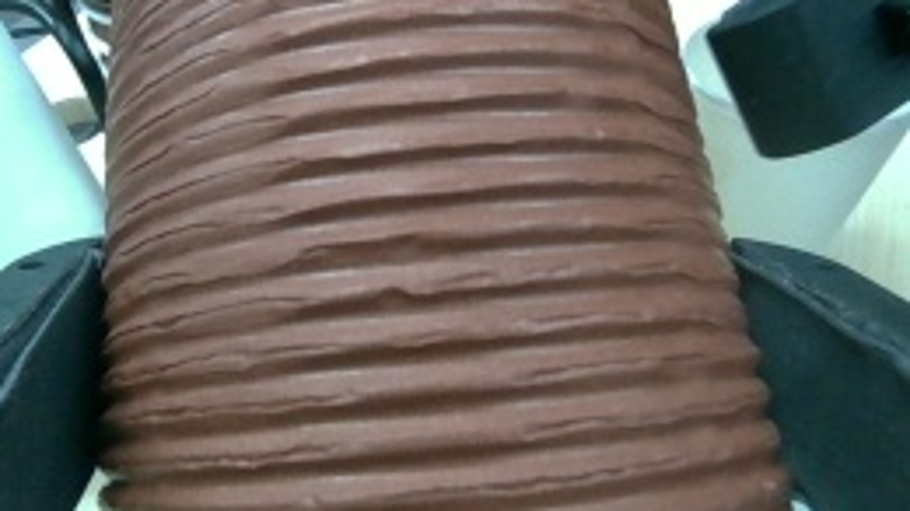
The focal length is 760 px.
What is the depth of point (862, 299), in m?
0.07
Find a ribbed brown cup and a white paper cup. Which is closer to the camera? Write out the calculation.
Ribbed brown cup: pixel (442, 435), depth ≈ 5.7 cm
White paper cup: pixel (789, 197), depth ≈ 24.3 cm
Comparison: 5.7 < 24.3
Closer to the camera: ribbed brown cup
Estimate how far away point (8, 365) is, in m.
0.07
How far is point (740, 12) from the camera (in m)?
0.11
